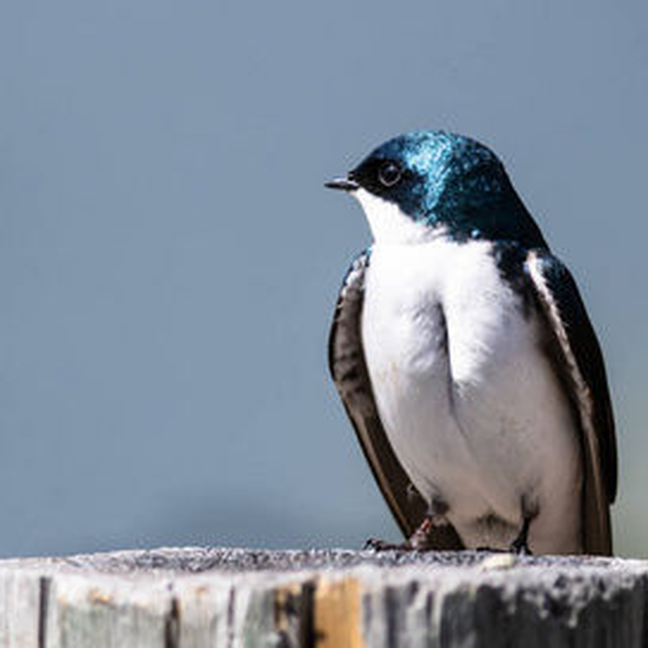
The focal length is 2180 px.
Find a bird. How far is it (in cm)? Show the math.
Pixel: (472, 360)
Edge pixels: (401, 136), (530, 551)
Span in the image = √((530 - 401)² + (551 - 136)²) = 435 px
True span ≈ 9.4 cm
Depth = focal length · true span / span in the image = 2180 · 9.4 / 435 = 47.1 cm
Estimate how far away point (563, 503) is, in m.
0.491
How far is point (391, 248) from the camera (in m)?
0.475
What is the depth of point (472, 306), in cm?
45.9
